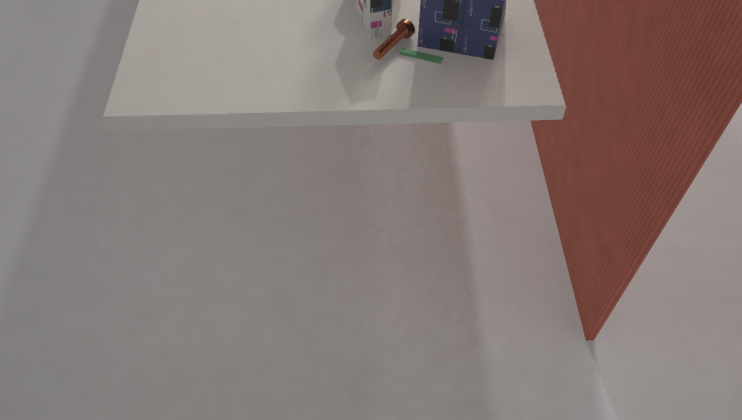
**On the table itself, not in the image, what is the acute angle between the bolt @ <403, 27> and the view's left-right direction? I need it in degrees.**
approx. 55°

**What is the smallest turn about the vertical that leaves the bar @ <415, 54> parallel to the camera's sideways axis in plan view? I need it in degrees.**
approx. 20°

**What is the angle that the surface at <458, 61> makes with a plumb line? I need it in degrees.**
approx. 90°

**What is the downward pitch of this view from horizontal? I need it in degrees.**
approx. 53°

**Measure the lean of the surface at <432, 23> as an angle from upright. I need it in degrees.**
approx. 0°

